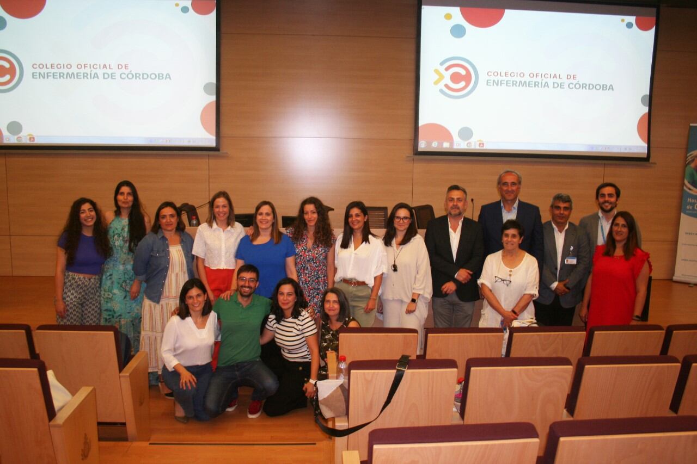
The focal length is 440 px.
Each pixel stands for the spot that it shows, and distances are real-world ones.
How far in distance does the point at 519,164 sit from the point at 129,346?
5459mm

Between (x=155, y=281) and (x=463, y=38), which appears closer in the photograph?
(x=155, y=281)

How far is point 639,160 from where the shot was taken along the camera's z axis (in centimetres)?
625

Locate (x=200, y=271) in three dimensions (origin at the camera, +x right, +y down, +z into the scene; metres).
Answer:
(-1.14, 0.30, 3.38)

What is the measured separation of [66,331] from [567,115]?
20.3ft

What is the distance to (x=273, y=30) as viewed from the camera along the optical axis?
233 inches

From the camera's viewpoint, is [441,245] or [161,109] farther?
[161,109]

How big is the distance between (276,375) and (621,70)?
607 centimetres

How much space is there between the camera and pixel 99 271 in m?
3.28

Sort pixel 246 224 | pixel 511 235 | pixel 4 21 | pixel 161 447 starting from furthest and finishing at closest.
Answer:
pixel 4 21, pixel 246 224, pixel 511 235, pixel 161 447

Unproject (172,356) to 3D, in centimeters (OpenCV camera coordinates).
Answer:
(-114, 80, 283)

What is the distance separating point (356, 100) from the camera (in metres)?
6.11

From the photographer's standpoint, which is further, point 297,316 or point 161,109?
point 161,109

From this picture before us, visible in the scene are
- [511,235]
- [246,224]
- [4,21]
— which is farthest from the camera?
[4,21]

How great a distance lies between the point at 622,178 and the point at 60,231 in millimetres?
8089

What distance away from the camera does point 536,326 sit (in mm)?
2463

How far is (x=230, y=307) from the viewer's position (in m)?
3.05

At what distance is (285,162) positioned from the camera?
243 inches

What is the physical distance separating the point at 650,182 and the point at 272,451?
6650 millimetres

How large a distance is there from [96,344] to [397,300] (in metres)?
2.02

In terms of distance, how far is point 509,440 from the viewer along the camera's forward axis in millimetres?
1129

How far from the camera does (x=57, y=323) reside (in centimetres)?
360

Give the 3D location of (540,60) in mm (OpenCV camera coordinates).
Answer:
(2590, -2322, 5914)
